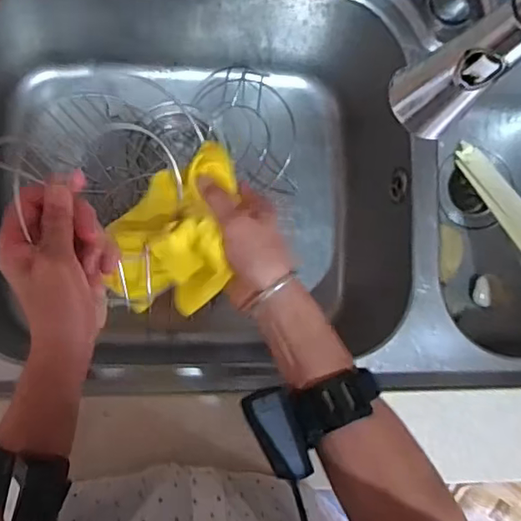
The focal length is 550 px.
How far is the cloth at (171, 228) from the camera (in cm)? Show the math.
Edge pixels: (202, 143), (201, 308)
True span: about 14.0 cm
Span in pixels = sqrt((202 - 201)^2 + (308 - 143)^2) = 165 px
Distance from the camera = focal length * true span / span in pixels = 550 * 14.0 / 165 = 46.7 cm
